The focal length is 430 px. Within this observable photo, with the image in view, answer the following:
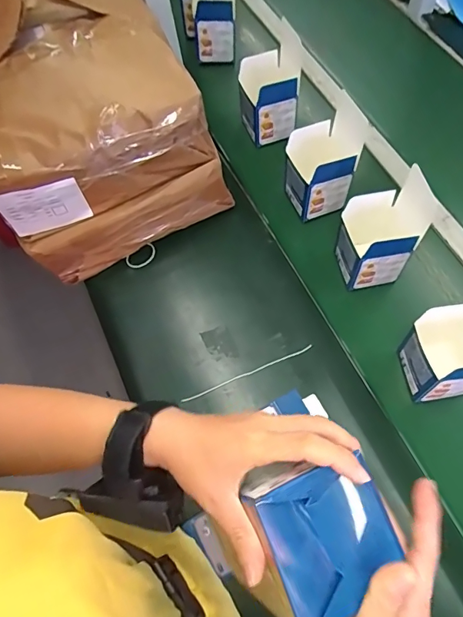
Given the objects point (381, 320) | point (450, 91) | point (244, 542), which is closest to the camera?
point (244, 542)

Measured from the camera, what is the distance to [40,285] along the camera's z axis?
208.3 centimetres

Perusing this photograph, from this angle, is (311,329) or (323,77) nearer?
(311,329)

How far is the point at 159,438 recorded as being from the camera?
0.314 m

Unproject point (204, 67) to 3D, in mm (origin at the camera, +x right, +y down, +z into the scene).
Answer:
(-56, -513, 928)

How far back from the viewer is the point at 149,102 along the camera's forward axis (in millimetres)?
603

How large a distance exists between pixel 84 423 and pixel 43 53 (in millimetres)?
525

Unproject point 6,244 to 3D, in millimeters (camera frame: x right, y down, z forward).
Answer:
(-951, -271, 1912)

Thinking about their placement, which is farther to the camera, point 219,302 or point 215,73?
point 215,73

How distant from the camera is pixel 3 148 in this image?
583 mm

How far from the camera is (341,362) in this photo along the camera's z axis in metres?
0.622

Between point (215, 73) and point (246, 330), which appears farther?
point (215, 73)

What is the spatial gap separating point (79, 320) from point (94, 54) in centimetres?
171.2

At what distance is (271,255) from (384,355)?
24.4cm

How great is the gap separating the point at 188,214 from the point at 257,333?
0.720 ft

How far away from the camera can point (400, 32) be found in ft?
3.383

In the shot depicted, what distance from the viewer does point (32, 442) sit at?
34.7cm

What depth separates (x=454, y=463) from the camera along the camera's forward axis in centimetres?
61.1

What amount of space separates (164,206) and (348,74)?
2.651 ft

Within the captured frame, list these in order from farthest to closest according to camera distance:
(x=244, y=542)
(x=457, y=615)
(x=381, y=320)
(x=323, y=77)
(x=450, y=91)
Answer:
(x=450, y=91) > (x=323, y=77) > (x=381, y=320) > (x=457, y=615) > (x=244, y=542)

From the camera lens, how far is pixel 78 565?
232mm

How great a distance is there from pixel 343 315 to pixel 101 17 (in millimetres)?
569

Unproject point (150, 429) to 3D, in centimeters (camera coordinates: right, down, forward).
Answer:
(-5.8, 8.8, 31.9)
